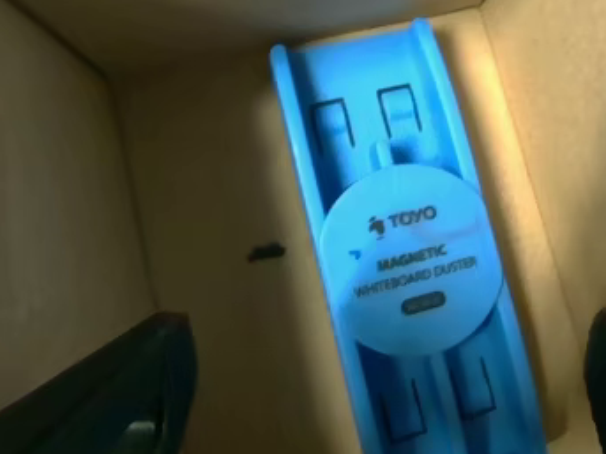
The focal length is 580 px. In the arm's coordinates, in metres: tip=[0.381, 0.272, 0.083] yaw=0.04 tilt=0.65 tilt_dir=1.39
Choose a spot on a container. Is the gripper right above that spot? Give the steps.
Container: pixel (22, 92)
Spot straight below the gripper: (345, 316)
Offset right in the image ≈ -0.072 m
Offset up in the image ≈ 0.049 m
Image right, in the arm's axes = (cos(yaw), sin(yaw)) = (cos(0.04), sin(0.04)) = (0.999, 0.040)
Image up, in the arm's axes = (-sin(yaw), cos(yaw)) = (-0.040, 0.999)
Move = offset right * image right + offset up * image up = -0.072 * (0.999, 0.040) + 0.049 * (-0.040, 0.999) = (-0.074, 0.046) m
New position = tip + move = (0.381, 0.272) + (-0.074, 0.046) = (0.307, 0.318) m
Distance to move = sqrt((-0.074)^2 + 0.046^2) = 0.087 m
Lined up (within 0.02 m)? 0.087 >= 0.02, so no
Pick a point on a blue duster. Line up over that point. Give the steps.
Blue duster: pixel (409, 288)
Spot straight below the gripper: (345, 316)
Offset right in the image ≈ 0.017 m
Offset up in the image ≈ 0.008 m
Image right, in the arm's axes = (cos(yaw), sin(yaw)) = (cos(0.04), sin(0.04)) = (0.999, 0.040)
Image up, in the arm's axes = (-sin(yaw), cos(yaw)) = (-0.040, 0.999)
Move = offset right * image right + offset up * image up = 0.017 * (0.999, 0.040) + 0.008 * (-0.040, 0.999) = (0.017, 0.009) m
New position = tip + move = (0.381, 0.272) + (0.017, 0.009) = (0.398, 0.281) m
Distance to move = sqrt(0.017^2 + 0.009^2) = 0.019 m
Lined up before the move (within 0.02 m)? 0.019 < 0.02, so yes
